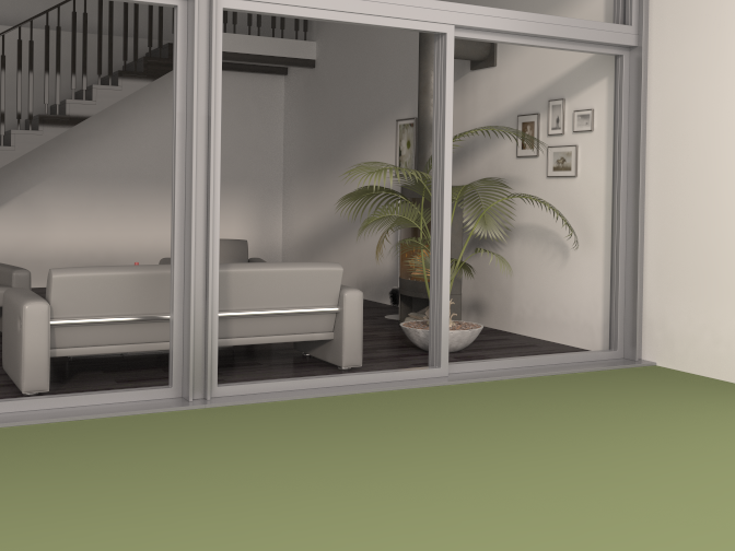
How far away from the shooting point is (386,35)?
10.1 metres

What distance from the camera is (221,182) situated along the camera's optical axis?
1234 centimetres

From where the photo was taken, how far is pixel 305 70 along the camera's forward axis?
11979 mm

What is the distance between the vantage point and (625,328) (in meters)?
6.85

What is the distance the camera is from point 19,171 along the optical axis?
1123 centimetres

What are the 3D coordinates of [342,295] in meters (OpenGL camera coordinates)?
(-0.16, -0.13, -6.29)

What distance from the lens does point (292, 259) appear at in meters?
12.5

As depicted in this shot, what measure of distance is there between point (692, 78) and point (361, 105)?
4909 millimetres

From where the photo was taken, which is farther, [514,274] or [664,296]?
[514,274]

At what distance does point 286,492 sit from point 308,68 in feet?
28.4

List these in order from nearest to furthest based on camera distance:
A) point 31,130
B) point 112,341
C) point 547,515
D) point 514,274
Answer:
point 547,515 → point 112,341 → point 514,274 → point 31,130

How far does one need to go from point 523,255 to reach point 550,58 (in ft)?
5.36

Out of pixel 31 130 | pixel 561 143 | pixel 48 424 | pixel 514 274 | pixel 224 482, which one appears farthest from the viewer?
pixel 31 130

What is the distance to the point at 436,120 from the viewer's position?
19.8 ft

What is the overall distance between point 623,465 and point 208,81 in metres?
2.91

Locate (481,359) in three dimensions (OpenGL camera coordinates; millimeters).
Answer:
(811, -590, -6897)

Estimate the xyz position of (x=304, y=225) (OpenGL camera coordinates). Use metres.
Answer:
(-0.78, 0.62, -12.11)

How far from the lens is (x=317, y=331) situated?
6356 mm

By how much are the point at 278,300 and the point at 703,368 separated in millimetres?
2807

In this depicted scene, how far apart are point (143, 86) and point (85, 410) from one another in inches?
293

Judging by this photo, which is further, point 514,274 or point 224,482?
point 514,274

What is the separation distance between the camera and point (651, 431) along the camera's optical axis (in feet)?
15.9

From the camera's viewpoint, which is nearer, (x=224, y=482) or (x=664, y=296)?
(x=224, y=482)
